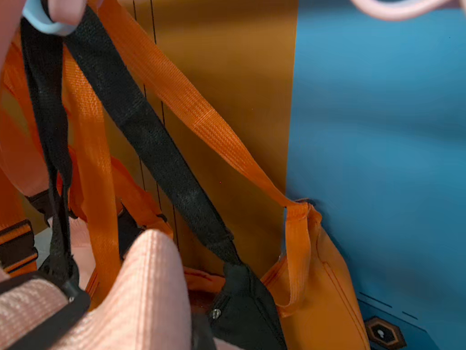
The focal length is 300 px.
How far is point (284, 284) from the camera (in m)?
0.338
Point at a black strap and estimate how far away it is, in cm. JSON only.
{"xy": [91, 46], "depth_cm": 16.9}
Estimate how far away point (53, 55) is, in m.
0.167
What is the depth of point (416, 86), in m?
0.265
